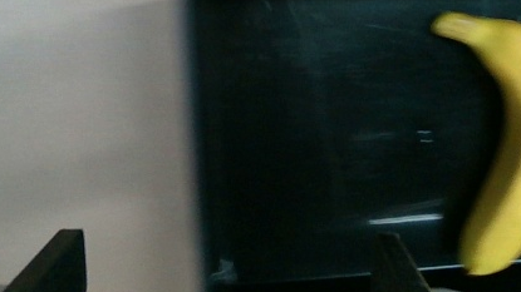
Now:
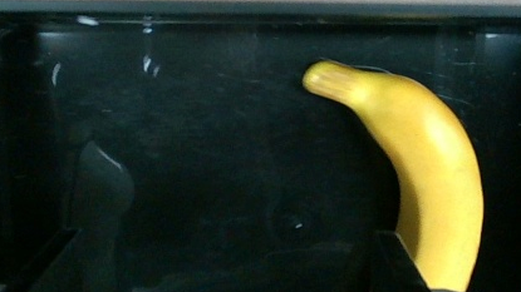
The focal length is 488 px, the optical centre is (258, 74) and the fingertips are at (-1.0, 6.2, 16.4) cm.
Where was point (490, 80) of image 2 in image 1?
out of view
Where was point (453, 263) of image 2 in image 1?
out of view
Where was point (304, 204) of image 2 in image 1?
[431, 122]
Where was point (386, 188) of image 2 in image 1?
[494, 108]
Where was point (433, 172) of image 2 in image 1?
out of view
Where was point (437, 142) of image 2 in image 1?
out of view
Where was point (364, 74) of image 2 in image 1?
[482, 20]
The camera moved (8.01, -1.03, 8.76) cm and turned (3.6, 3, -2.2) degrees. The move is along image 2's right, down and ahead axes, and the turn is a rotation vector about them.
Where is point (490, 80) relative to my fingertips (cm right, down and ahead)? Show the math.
In image 1: out of view, so can't triangulate
Estimated depth: about 26.8 cm
Right of the camera = (x - centre x) * depth / focal length = (490 - 258) * 26.8 / 488 = 12.7 cm
Down from the camera = (y - centre y) * depth / focal length = (80 - 74) * 26.8 / 488 = 0.3 cm
From the fingertips = (right, down, depth) - fingertips = (12.7, 0.3, 26.8) - (-1.0, 6.2, 16.4) = (13.7, -5.9, 10.4) cm
Would closing now pinch that exact spot? no
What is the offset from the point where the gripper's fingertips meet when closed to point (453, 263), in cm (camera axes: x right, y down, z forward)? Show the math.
In image 1: out of view, so can't triangulate
Estimated depth: about 23.2 cm
Right of the camera: about 9.4 cm
Down from the camera: about 9.1 cm
From the fingertips = (right, down, depth) - fingertips = (9.4, 9.1, 23.2) - (-1.0, 6.2, 16.4) = (10.4, 2.9, 6.8) cm
Would closing now pinch that exact spot? no
